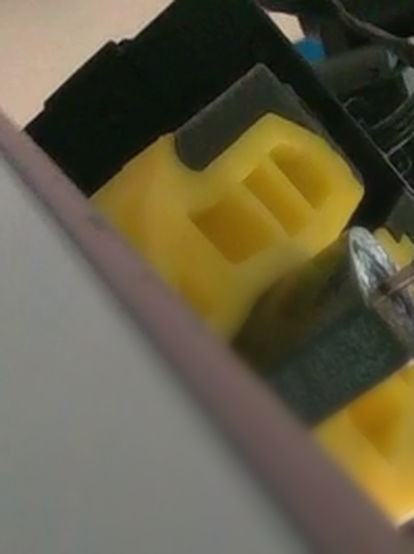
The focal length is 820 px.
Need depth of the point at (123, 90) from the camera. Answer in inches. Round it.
6 inches
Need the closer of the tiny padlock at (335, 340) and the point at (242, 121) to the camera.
the tiny padlock at (335, 340)
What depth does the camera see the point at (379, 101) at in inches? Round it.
11 inches
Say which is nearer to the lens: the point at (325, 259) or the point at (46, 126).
the point at (325, 259)
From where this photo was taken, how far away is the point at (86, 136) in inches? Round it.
6 inches
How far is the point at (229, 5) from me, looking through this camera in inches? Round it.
6 inches
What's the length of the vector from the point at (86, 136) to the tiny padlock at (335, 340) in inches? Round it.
3 inches
